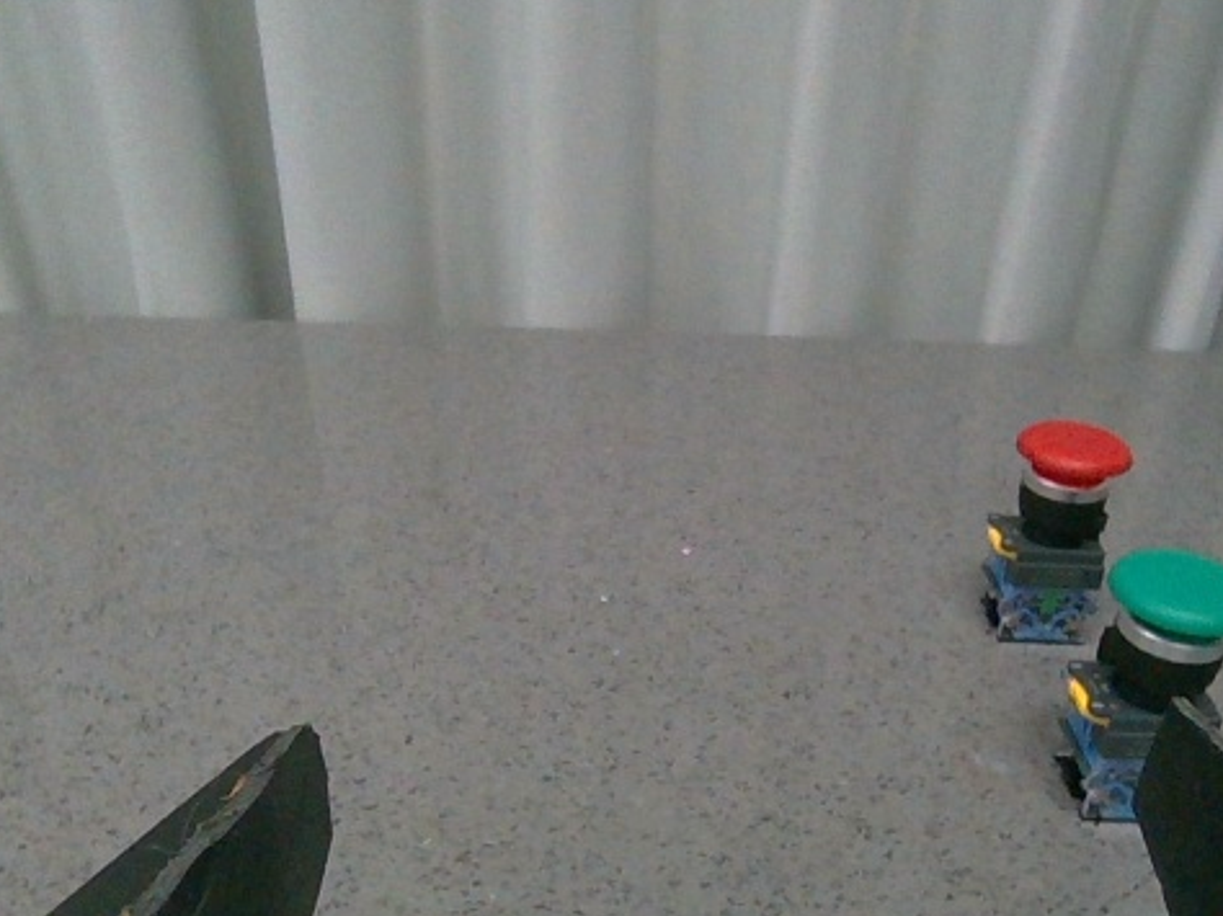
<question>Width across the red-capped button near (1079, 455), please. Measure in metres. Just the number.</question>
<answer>0.036</answer>
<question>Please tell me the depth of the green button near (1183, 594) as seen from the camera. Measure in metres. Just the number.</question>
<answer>0.271</answer>
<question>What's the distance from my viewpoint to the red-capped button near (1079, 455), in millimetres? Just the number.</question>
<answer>347</answer>
